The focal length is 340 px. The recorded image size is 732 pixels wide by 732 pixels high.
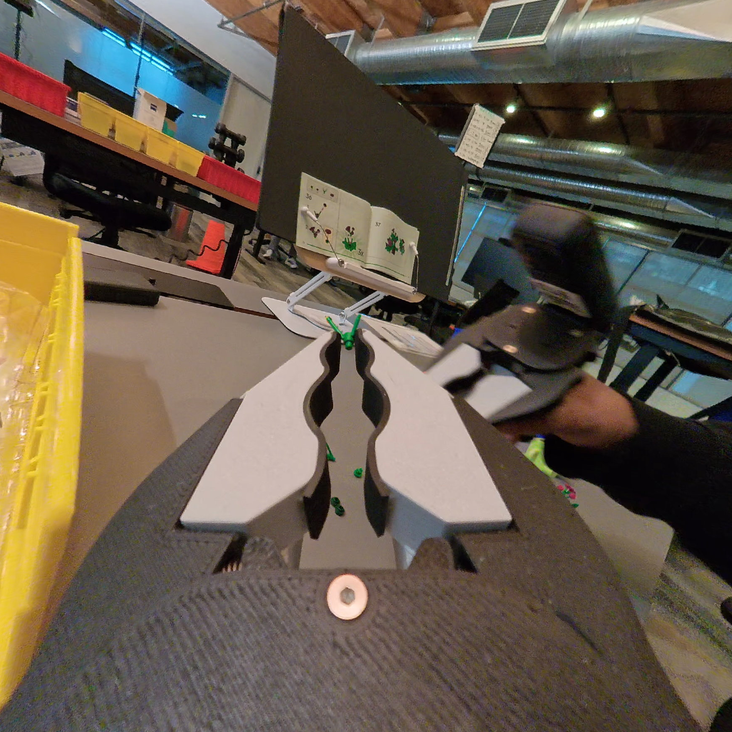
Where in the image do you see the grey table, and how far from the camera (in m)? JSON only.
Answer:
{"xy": [194, 378], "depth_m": 0.327}

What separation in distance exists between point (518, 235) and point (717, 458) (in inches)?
9.22

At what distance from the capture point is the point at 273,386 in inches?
3.89

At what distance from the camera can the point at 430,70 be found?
353.0 centimetres

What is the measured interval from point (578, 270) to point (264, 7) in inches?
263.80

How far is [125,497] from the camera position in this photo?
0.632 feet

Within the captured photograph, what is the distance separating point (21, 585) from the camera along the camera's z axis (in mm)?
79

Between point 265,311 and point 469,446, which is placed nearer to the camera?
point 469,446

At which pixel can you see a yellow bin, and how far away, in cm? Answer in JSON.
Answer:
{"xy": [16, 356], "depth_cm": 17.3}

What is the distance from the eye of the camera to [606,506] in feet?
1.680

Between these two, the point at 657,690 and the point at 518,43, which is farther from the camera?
the point at 518,43

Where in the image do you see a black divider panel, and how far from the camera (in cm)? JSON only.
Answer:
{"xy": [364, 139], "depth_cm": 54.1}

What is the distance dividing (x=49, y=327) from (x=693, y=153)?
5705 mm

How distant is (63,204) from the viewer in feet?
9.232

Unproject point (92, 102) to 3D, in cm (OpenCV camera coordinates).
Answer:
(-100.3, -96.4, 119.5)

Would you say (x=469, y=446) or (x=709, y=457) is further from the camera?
(x=709, y=457)

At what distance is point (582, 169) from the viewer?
4628 mm

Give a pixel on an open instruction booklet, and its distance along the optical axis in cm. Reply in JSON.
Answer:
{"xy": [355, 239], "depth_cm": 55.0}

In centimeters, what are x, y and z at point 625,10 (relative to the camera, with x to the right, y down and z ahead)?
(166.6, -230.0, 226.2)

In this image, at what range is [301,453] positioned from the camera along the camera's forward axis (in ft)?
0.254

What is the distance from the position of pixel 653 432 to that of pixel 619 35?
331.5 cm
